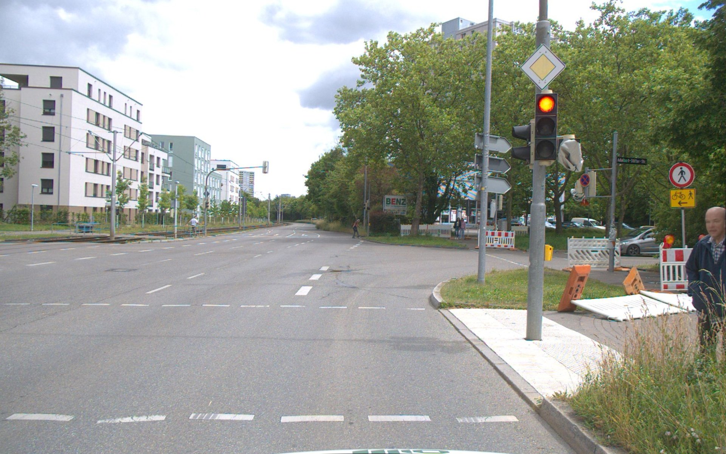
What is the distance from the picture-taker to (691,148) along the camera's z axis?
56.7ft

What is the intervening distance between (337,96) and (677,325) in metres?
41.6

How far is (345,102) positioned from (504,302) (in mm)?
35048

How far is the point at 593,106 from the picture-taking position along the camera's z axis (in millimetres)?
38359

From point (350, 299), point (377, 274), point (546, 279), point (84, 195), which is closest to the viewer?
point (350, 299)

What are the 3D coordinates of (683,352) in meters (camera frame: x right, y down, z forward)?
(2.29, 0.90, 4.45)

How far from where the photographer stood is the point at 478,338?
810cm

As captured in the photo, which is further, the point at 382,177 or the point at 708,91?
the point at 382,177

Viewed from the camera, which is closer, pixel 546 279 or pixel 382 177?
pixel 546 279

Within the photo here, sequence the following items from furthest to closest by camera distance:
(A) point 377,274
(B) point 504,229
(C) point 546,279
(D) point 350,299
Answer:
(B) point 504,229
(A) point 377,274
(C) point 546,279
(D) point 350,299

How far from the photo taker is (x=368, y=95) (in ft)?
143

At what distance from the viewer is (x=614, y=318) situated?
33.0ft

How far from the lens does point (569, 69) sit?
25.1 ft

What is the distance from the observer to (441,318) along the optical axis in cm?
986

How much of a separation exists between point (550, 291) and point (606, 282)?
4085 millimetres

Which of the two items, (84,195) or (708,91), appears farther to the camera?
(84,195)

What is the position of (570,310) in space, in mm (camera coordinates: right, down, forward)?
(3570, 1473, 10817)

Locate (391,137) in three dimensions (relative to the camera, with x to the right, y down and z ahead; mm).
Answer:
(1629, -5998, 44649)

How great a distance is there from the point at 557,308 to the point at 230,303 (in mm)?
5918

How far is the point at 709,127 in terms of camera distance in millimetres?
15594

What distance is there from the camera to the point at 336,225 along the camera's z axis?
256 feet

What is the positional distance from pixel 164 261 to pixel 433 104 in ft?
91.9

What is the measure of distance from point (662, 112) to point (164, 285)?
614 inches
